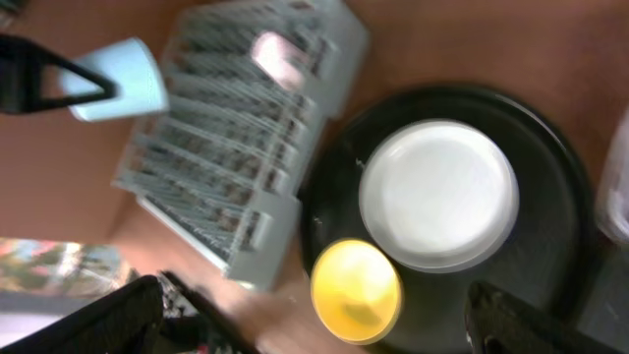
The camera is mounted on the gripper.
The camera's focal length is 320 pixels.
How wide is the yellow bowl, so I know how far to open the claw? A rough figure will do. It's about 117 millimetres across.
How far off is the yellow bowl from whoever took this picture? A rough figure will do. Roughly 446 millimetres.
